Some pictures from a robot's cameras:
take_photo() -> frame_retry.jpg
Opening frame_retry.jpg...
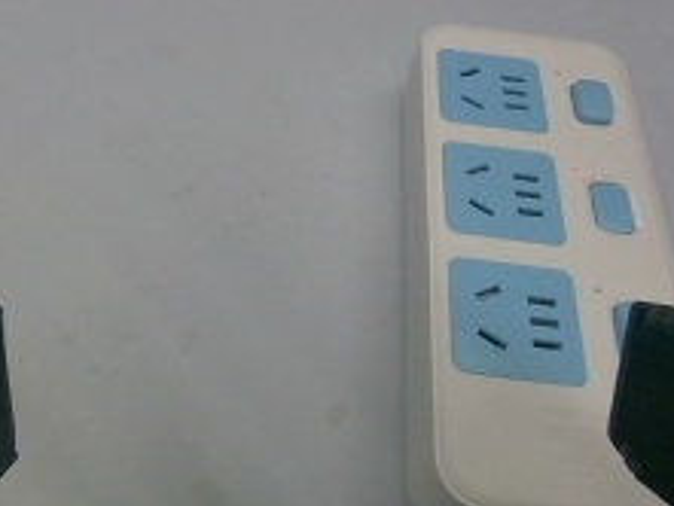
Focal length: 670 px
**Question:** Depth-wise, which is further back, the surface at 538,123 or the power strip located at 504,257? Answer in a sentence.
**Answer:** The surface at 538,123 is farther.

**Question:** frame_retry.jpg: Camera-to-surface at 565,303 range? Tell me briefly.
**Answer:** Looks like 185 mm.

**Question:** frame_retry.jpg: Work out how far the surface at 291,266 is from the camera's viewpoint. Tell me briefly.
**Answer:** Looks like 211 mm.

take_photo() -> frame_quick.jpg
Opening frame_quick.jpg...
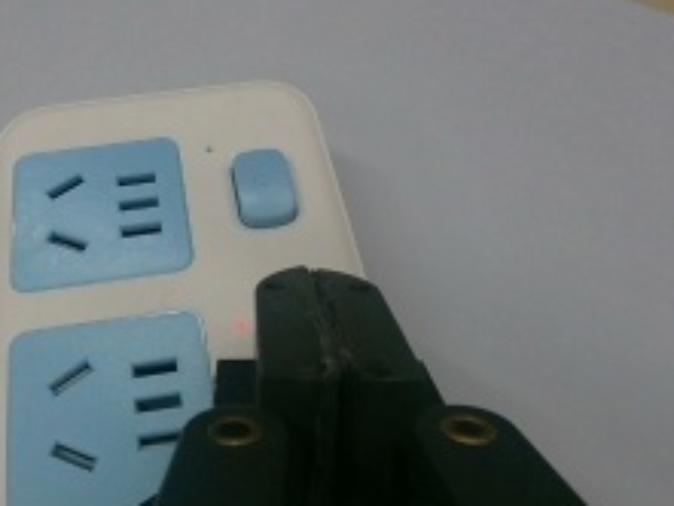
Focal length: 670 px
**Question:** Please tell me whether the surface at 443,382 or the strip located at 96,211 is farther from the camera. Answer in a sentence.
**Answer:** That's the surface at 443,382.

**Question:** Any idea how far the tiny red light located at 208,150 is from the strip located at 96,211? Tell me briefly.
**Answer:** Estimated: 27 mm.

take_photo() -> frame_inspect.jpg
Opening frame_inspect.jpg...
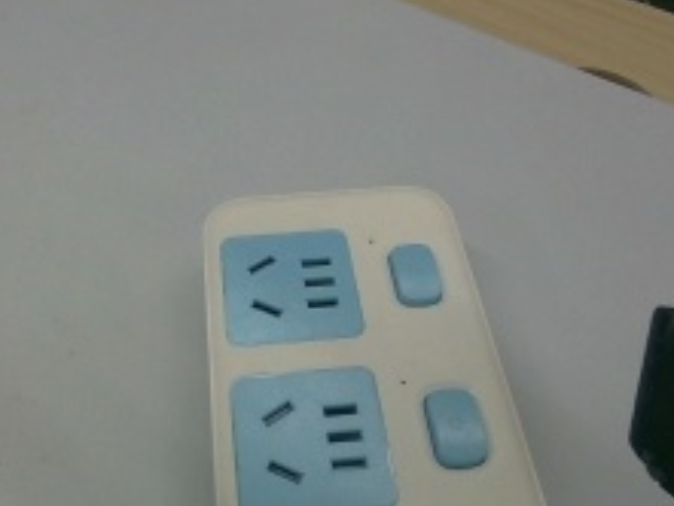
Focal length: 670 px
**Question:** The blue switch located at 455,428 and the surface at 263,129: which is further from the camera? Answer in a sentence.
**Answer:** The surface at 263,129 is the farther one.

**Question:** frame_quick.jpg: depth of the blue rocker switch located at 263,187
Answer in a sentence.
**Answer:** Its depth is about 133 mm.

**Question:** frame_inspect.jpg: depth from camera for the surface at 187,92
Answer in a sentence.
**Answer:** I'd estimate 260 mm.

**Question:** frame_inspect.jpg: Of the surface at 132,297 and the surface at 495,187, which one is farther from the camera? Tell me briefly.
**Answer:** The surface at 495,187.

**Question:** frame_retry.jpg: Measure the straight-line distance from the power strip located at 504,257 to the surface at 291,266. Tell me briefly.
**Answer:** About 64 mm.

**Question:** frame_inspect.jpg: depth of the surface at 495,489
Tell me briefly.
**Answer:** Close to 145 mm.

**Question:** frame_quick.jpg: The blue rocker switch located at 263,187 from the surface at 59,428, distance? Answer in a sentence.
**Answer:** That's roughly 60 mm.

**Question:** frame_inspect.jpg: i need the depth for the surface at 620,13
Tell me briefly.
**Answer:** Depth: 329 mm.

